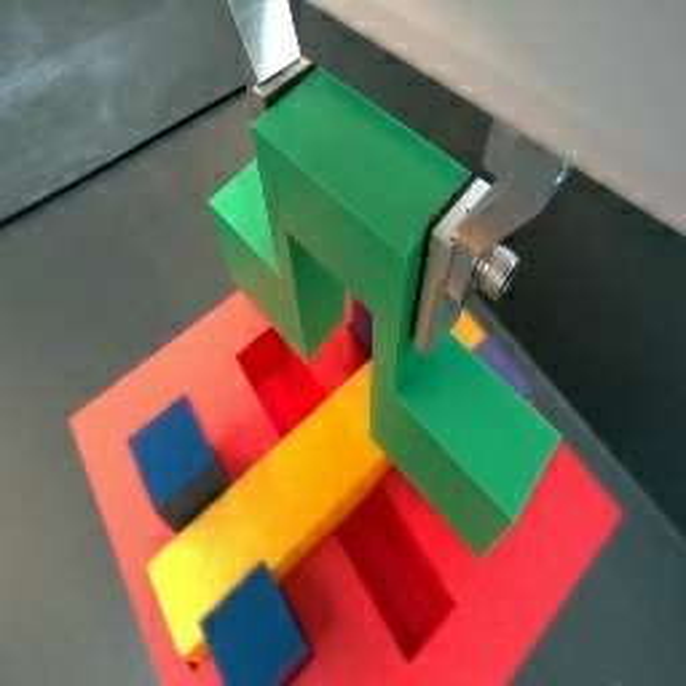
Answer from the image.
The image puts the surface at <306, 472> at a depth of 20.9 centimeters.
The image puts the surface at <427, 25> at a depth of 7.3 centimeters.
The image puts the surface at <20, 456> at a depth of 29.5 centimeters.
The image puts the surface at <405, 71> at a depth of 33.9 centimeters.
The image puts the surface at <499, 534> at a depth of 14.6 centimeters.
